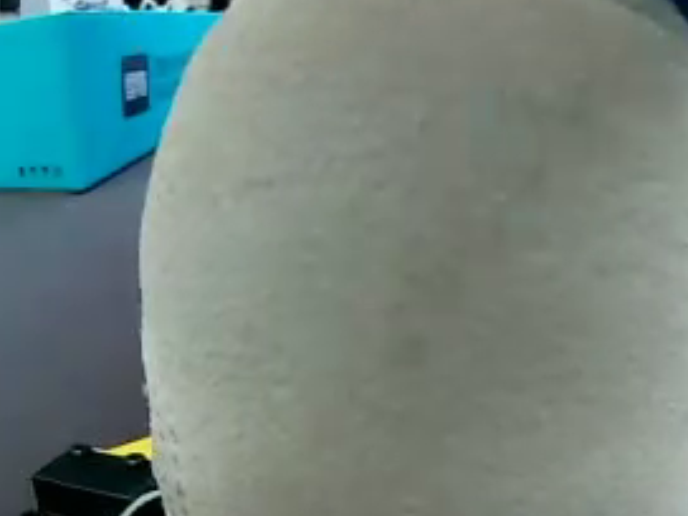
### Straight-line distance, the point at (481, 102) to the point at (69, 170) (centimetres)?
41 cm

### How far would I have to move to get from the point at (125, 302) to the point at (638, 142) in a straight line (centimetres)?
24 cm

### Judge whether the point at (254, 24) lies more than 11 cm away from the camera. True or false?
false

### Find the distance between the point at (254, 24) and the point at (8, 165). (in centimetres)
43 cm

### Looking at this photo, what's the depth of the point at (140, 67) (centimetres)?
45 cm

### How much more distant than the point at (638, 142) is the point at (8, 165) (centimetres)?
34 cm

